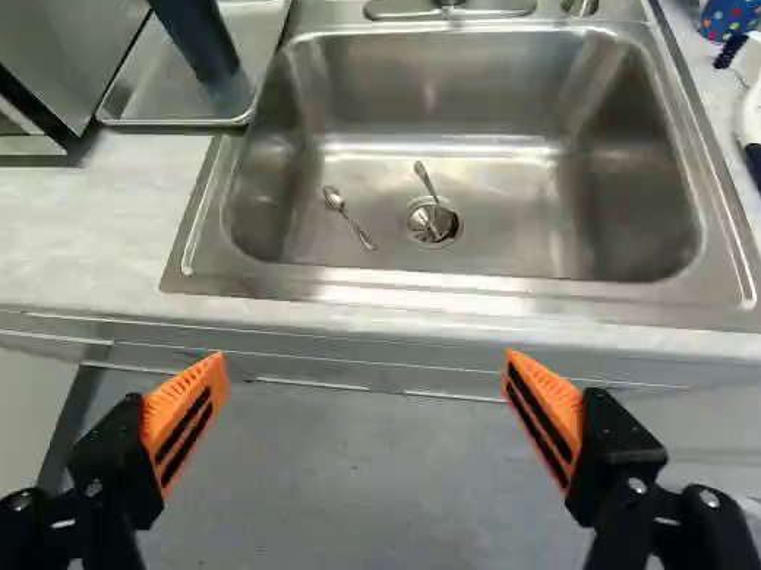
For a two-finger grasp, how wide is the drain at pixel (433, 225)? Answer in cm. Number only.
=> 10.3
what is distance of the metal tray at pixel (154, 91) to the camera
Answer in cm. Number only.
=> 52.4
